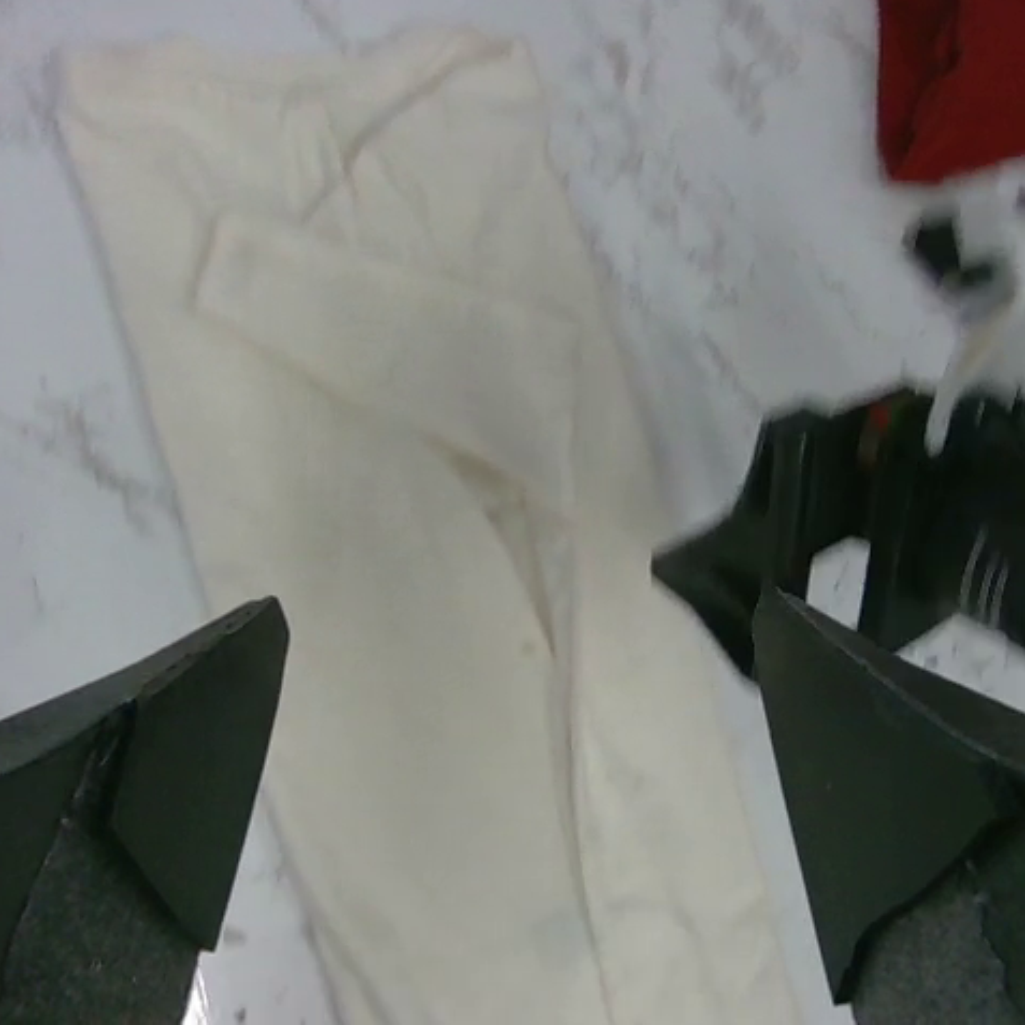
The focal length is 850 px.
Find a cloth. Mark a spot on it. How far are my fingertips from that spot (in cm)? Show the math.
Where the fingertips would meet: pixel (516, 618), depth ~ 14.9 cm
Cloth: pixel (368, 321), depth ~ 42.3 cm
Forward = object depth - fingertip depth = 42.3 - 14.9 = 27.4 cm
Right of the fingertips ~ -7.7 cm
Down from the fingertips ~ -11.5 cm
Distance = sqrt(forward**2 + right**2 + down**2) = sqrt(27.4**2 + (-7.7)**2 + (-11.5)**2) = 30.7 cm
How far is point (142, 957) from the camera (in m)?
0.094
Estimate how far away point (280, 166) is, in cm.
42.3
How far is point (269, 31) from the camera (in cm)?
43.2
